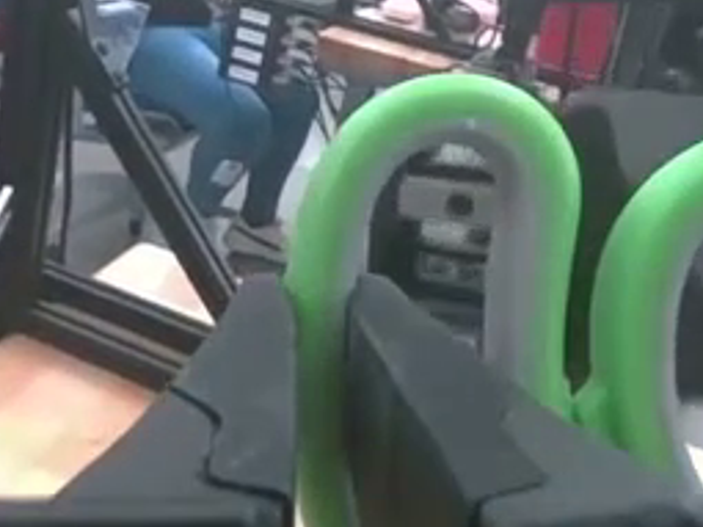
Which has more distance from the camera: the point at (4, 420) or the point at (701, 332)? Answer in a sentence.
Comparing the point at (701, 332) with the point at (4, 420), the object at greater depth is the point at (4, 420).
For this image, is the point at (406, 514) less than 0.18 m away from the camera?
yes
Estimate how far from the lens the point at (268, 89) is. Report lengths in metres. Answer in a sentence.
In this image, the depth of the point at (268, 89) is roughly 2.08 m.
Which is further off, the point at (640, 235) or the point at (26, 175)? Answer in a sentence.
In terms of distance to the camera, between the point at (640, 235) and the point at (26, 175) the larger belongs to the point at (26, 175).
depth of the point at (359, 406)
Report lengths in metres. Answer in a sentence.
In camera coordinates, the point at (359, 406) has a depth of 0.09 m.
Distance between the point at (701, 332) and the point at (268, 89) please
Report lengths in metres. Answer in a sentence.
The real-world distance between the point at (701, 332) and the point at (268, 89) is approximately 2.01 m.
